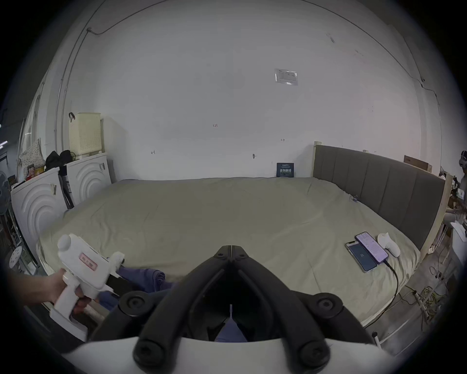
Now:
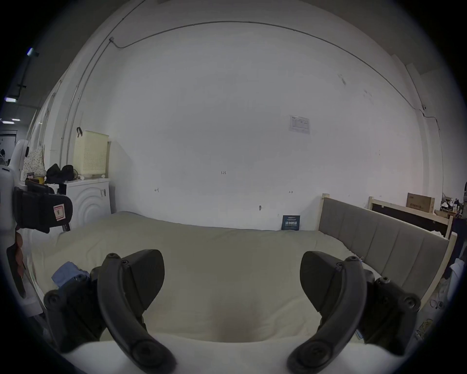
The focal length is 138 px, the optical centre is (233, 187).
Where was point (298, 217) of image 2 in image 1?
[292, 164]
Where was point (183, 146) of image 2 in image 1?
[173, 106]
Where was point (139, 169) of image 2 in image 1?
[133, 136]
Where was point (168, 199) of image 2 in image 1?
[164, 158]
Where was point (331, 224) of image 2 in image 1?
[324, 169]
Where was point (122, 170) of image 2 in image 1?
[117, 141]
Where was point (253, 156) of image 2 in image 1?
[242, 107]
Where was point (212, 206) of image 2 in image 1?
[206, 158]
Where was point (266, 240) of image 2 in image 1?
[260, 184]
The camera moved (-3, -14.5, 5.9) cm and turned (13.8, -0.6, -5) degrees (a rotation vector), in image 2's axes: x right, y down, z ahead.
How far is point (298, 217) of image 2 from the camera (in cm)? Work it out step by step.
In image 1: (292, 164)
Lens distortion: too large to triangulate
Depth by eye ≈ 118.4 cm
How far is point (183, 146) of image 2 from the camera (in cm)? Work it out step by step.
In image 1: (173, 106)
Lens distortion: too large to triangulate
Depth by eye ≈ 115.9 cm
